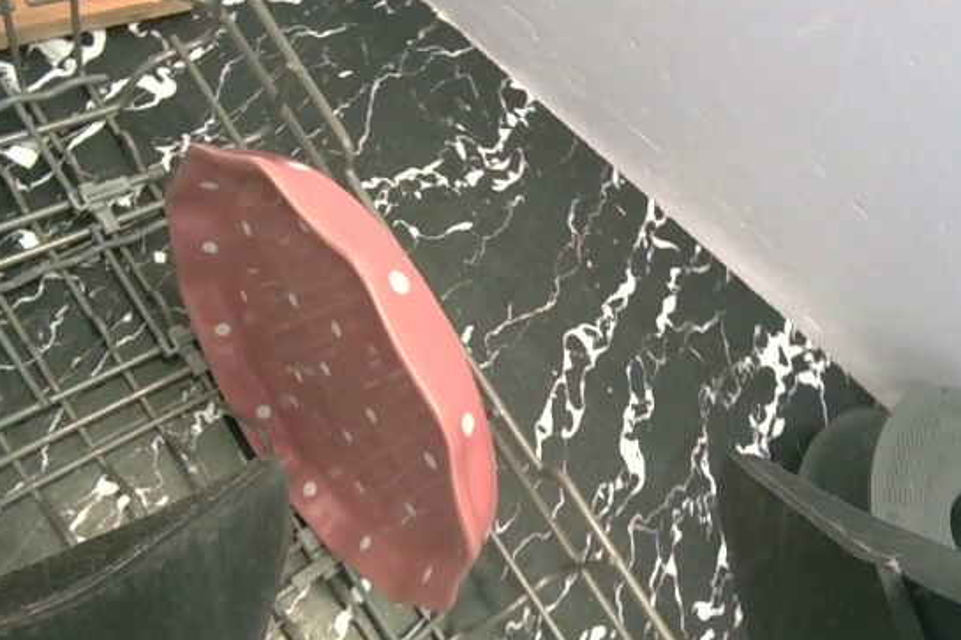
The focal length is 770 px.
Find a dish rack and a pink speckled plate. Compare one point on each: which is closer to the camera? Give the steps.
Dish rack: pixel (18, 422), depth ≈ 33.7 cm
Pink speckled plate: pixel (330, 342), depth ≈ 28.4 cm
Comparison: 28.4 < 33.7
Answer: pink speckled plate
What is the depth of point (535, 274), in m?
0.482
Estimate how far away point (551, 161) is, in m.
0.514
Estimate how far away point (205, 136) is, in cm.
41.5
